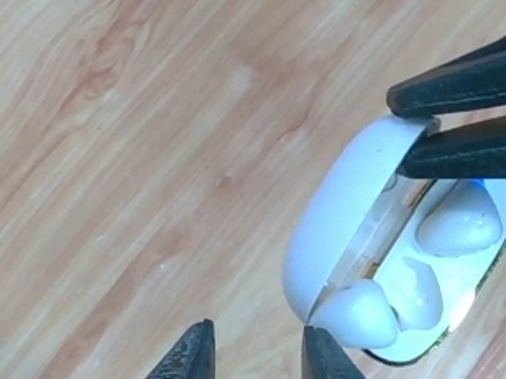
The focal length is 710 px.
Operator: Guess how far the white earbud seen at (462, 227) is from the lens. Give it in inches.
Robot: 6.0 in
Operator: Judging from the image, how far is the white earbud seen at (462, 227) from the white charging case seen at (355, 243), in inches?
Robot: 1.0 in
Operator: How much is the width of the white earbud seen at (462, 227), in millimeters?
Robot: 17 mm
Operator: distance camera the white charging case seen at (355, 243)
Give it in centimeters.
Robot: 14.8 cm
